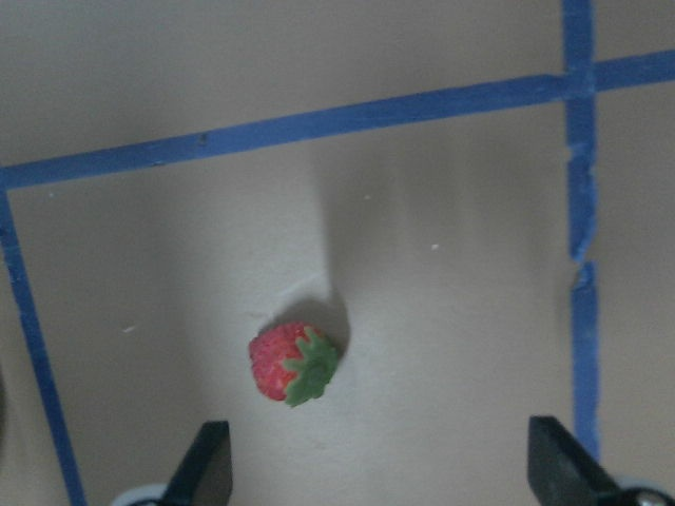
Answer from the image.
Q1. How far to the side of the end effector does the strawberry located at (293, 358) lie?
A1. The arm's lateral step to align the jaws with the strawberry located at (293, 358) is 1.1 inches left.

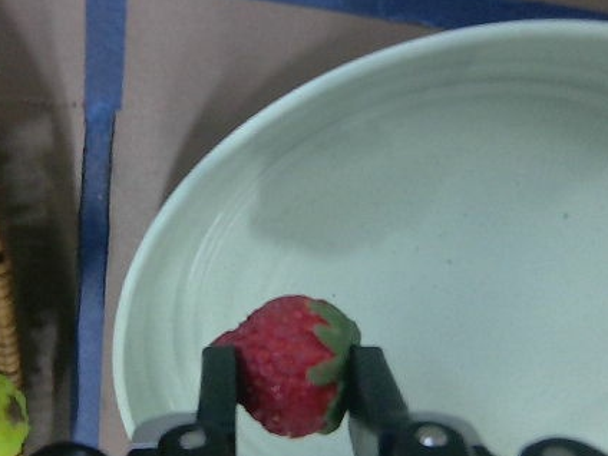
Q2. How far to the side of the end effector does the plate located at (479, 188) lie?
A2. The arm's lateral step to align the jaws with the plate located at (479, 188) is 1.8 inches right.

